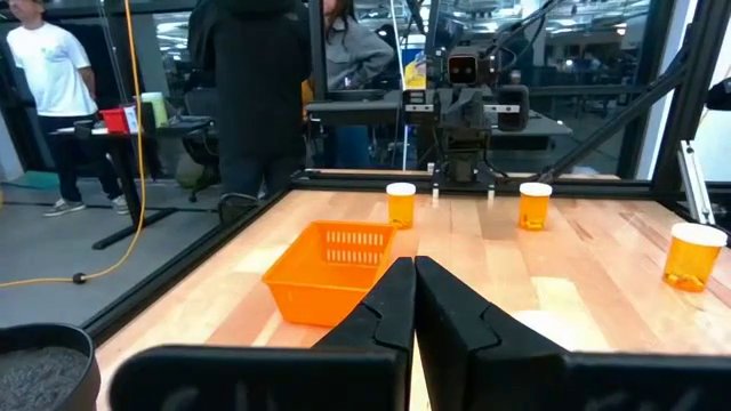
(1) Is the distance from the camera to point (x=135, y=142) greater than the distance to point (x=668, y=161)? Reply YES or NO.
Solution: YES
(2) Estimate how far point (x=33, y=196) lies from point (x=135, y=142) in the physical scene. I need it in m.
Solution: ~2.07m
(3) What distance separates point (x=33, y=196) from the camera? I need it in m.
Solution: ~3.39m
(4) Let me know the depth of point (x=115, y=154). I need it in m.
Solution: ~2.39m
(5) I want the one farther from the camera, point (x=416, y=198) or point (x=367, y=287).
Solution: Point (x=416, y=198)
